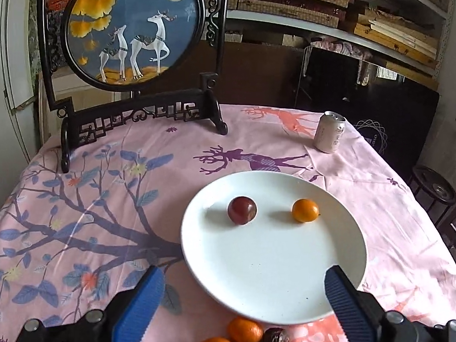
Compared with 0.89 inches, is the dark cherry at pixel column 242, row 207 narrower? (yes/no) -> No.
Compared to the dark cherry, is the white oval plate at pixel column 264, row 268 down or up on screen? -> Down.
